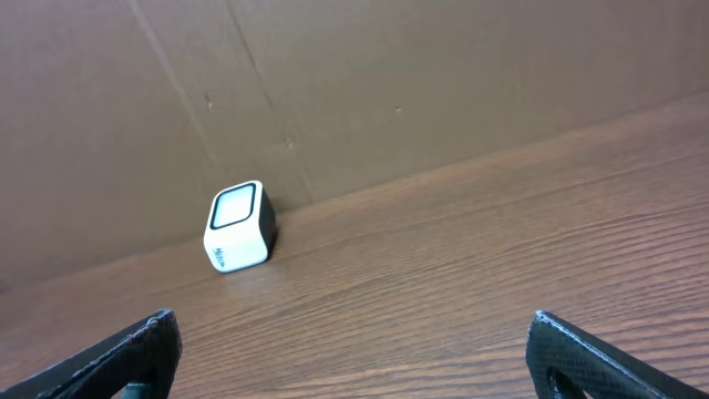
[request] I'd like the distance from the camera to the scanner.
[reply] About 0.52 metres from the camera.
[request] Teleop here, how wide is the scanner so I can set the jaws?
[reply] Just about 0.11 metres.
